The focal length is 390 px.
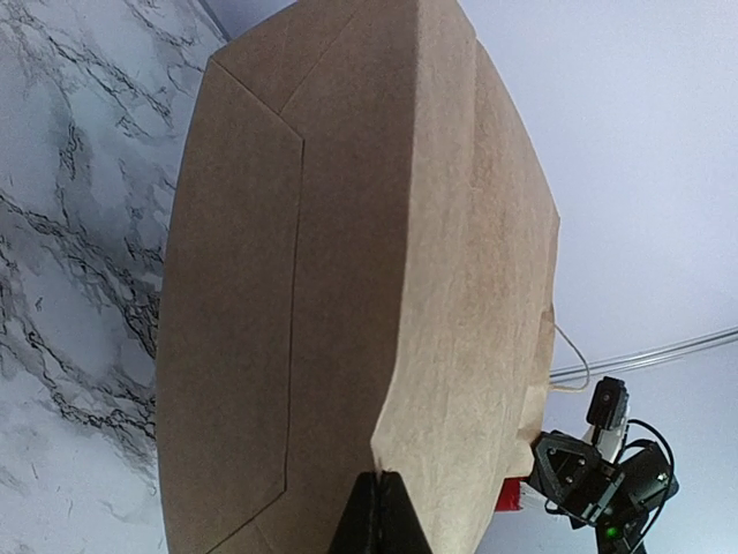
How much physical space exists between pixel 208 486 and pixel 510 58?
49.5 centimetres

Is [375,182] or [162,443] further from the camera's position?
[162,443]

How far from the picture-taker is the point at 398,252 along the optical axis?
0.085 metres

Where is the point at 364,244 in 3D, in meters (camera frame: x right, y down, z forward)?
(-0.003, -0.009, 0.088)

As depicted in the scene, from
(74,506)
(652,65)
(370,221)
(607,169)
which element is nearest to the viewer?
(370,221)

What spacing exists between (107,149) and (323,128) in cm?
22.3

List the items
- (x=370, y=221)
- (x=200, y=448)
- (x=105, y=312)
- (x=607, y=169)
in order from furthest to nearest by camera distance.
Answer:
(x=607, y=169), (x=105, y=312), (x=200, y=448), (x=370, y=221)

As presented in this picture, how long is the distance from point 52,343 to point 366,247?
201 millimetres

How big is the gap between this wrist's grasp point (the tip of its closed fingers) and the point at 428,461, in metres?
0.025

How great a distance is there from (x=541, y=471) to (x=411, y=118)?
34.0 centimetres

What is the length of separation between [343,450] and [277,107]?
3.75 inches

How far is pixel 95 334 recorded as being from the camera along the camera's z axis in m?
0.194

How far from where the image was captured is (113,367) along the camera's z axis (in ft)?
0.661

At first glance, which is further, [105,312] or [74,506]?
[105,312]

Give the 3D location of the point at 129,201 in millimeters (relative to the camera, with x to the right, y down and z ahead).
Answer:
(-175, -59, 235)

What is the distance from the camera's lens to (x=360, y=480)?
3.33 inches

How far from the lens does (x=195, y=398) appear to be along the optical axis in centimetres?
11.3

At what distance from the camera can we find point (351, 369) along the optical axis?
87 millimetres

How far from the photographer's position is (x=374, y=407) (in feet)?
0.274

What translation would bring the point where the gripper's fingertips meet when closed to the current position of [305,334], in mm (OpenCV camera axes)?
(-18, -41, 1)

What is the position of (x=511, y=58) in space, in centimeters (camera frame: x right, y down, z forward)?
(16.3, -27.2, 39.6)

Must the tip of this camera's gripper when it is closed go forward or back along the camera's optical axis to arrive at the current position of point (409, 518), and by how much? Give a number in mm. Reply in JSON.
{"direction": "back", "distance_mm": 24}

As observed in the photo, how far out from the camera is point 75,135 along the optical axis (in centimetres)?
19.5

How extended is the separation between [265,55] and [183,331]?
9.5cm

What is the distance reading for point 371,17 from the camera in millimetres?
93

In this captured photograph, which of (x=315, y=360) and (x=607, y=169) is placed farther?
(x=607, y=169)

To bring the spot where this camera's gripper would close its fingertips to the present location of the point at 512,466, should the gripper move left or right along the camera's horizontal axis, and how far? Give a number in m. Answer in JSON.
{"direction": "right", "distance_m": 0.114}
